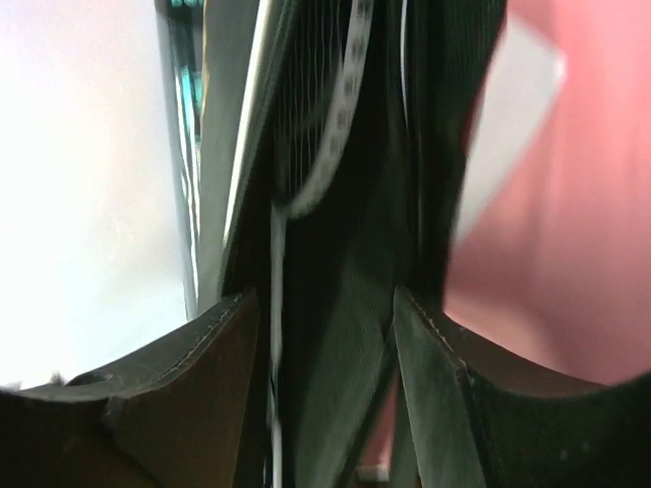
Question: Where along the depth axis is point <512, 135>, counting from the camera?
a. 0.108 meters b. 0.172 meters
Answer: a. 0.108 meters

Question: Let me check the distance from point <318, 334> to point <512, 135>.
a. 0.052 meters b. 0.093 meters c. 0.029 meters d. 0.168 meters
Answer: b. 0.093 meters

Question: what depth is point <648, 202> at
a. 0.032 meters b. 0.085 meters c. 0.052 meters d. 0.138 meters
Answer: b. 0.085 meters

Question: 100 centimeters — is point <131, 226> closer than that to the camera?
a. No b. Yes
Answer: b. Yes

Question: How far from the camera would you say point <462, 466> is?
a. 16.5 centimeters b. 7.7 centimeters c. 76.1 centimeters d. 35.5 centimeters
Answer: b. 7.7 centimeters

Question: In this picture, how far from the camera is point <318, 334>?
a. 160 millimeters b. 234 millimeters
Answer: a. 160 millimeters

